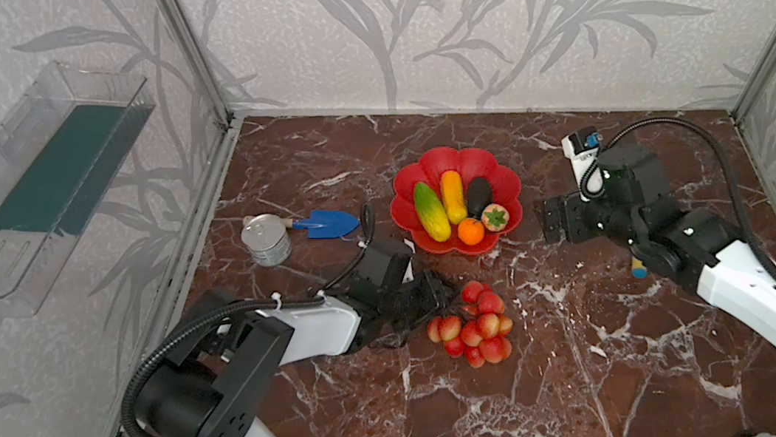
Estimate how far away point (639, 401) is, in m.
0.847
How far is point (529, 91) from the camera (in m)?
1.243
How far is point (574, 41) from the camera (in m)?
1.139
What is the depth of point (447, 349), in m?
0.876
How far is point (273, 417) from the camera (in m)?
0.834
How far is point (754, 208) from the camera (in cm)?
108.4
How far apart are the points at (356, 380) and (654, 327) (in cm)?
50.3
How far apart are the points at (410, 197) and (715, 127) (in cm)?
71.0
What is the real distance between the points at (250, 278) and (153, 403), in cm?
52.9
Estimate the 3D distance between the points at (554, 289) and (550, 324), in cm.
6.4
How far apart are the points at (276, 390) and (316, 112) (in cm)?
62.7
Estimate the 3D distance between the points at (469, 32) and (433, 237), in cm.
42.9
